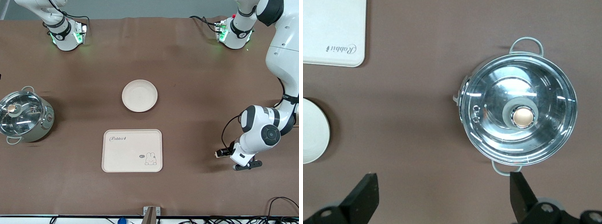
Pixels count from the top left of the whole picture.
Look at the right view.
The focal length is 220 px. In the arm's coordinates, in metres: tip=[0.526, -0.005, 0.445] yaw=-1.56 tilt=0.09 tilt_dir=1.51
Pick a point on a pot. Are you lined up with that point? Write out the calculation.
Pot: pixel (519, 109)
Going straight down, the gripper lands at: (466, 105)
Offset right in the picture ≈ 0.104 m
Offset up in the picture ≈ 0.003 m
Picture right, in the arm's axes = (cos(yaw), sin(yaw)) = (cos(-1.56), sin(-1.56)) = (0.011, -1.000)
Picture up, in the arm's axes = (-sin(yaw), cos(yaw)) = (1.000, 0.011)
Move = offset right * picture right + offset up * picture up = 0.104 * (0.011, -1.000) + 0.003 * (1.000, 0.011) = (0.004, -0.104) m
New position = tip + move = (0.526, -0.005) + (0.004, -0.104) = (0.530, -0.109) m
Length of the move = sqrt(0.004^2 + (-0.104)^2) = 0.104 m
Lined up (within 0.02 m)? 0.104 >= 0.02, so no
